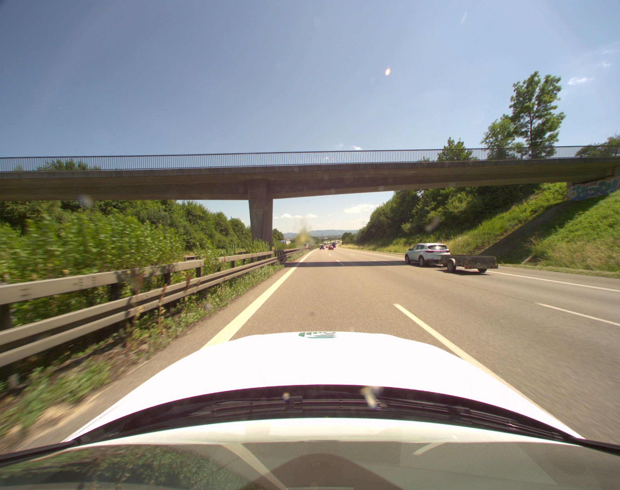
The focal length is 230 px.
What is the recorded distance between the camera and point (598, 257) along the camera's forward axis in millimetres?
13198

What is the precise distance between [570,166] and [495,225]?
825 centimetres

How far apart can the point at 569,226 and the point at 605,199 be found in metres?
4.71

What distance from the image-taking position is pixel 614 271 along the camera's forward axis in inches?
469

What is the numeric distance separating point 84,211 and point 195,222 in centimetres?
2334

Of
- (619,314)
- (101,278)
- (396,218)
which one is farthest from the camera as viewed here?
(396,218)

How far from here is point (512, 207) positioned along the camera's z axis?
97.4 feet

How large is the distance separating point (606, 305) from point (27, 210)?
40.5 meters

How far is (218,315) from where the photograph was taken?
517 cm

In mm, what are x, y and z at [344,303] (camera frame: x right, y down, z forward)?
(790, 1551, 6087)

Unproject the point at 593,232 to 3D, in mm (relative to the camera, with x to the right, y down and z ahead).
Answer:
(18875, -725, 15698)

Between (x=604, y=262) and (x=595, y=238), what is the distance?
3.38m

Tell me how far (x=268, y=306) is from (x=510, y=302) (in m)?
6.28

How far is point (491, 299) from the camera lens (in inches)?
252

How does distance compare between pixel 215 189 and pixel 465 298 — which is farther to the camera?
pixel 215 189

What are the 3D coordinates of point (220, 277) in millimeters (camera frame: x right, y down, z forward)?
(-2840, 1025, 7053)

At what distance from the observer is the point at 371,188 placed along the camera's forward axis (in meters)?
19.3

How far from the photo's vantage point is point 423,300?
6337 mm

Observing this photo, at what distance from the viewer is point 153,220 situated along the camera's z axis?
35.8 meters

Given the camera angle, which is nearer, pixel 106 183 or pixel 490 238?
pixel 106 183

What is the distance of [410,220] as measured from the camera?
2130 inches

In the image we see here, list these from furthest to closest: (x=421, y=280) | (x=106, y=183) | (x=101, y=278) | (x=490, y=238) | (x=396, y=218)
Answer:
(x=396, y=218) → (x=490, y=238) → (x=106, y=183) → (x=421, y=280) → (x=101, y=278)

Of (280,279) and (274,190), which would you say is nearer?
(280,279)
